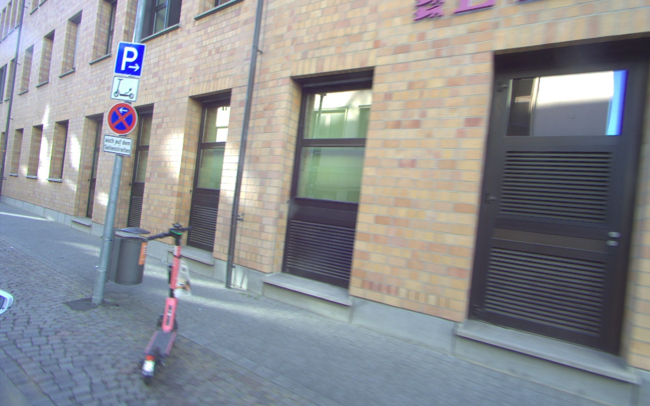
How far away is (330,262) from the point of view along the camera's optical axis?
17.4 ft

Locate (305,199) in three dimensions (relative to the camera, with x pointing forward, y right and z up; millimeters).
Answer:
(5605, -347, 209)

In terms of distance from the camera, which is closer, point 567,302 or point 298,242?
point 567,302

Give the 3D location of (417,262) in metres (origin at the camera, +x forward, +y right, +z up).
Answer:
(4.23, 1.15, -0.61)

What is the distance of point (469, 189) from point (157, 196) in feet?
22.1

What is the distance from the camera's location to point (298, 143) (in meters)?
5.75

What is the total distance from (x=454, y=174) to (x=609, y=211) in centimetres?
163

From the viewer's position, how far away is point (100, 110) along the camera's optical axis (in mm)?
10053

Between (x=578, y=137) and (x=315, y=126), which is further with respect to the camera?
(x=315, y=126)

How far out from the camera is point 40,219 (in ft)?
39.4

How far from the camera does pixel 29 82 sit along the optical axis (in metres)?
16.3

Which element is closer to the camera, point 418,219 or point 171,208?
point 418,219

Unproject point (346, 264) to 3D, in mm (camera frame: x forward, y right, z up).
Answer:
(5163, 311, -772)

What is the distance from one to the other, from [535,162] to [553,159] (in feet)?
0.61

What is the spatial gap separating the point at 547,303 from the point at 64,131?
1595 cm

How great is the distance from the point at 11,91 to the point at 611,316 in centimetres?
2353

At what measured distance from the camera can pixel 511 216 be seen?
4.10 meters

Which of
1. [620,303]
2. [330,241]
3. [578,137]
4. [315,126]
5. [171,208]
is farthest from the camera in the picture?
[171,208]

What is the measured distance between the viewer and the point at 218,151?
7.40 meters

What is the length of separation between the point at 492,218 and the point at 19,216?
606 inches

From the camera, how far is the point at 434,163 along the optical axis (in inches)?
166

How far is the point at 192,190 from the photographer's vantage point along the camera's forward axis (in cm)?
750

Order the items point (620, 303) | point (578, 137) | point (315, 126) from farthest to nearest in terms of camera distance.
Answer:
point (315, 126), point (578, 137), point (620, 303)
